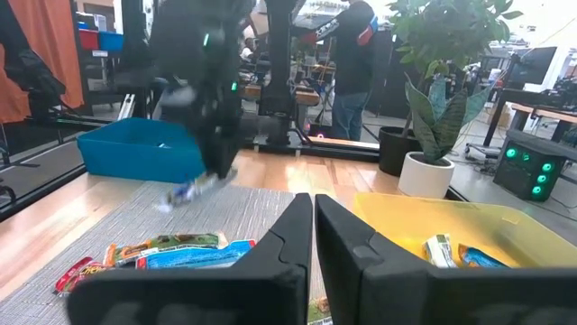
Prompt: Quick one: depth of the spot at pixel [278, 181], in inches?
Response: 23.0 in or so.

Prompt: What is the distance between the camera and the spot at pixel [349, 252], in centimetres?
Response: 6.7 cm from the camera.

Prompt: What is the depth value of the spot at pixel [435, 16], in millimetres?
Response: Somewhere near 558 mm.

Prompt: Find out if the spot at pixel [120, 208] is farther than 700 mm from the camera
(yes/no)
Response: no

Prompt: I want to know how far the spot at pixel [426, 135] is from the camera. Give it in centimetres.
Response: Approximately 57.1 cm.

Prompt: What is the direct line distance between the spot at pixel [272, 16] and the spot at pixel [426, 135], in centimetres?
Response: approx 40.1 cm

